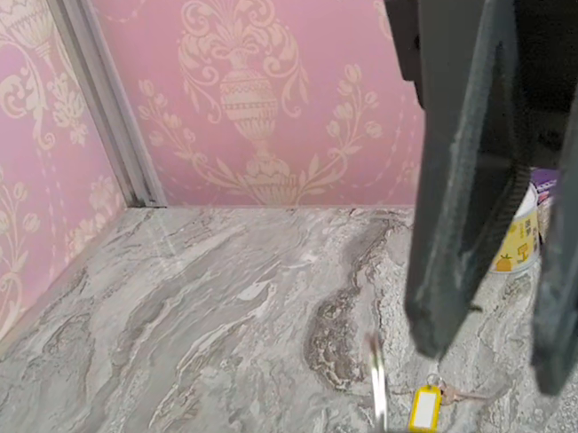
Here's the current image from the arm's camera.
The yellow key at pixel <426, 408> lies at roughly 0.496 meters from the camera.
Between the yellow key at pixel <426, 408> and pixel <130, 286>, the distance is 0.385 meters.
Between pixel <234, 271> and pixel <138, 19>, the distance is 0.330 meters.
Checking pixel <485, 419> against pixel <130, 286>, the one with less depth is pixel <485, 419>.
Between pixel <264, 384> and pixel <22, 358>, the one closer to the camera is pixel <264, 384>.
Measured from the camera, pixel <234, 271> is 0.708 meters away.
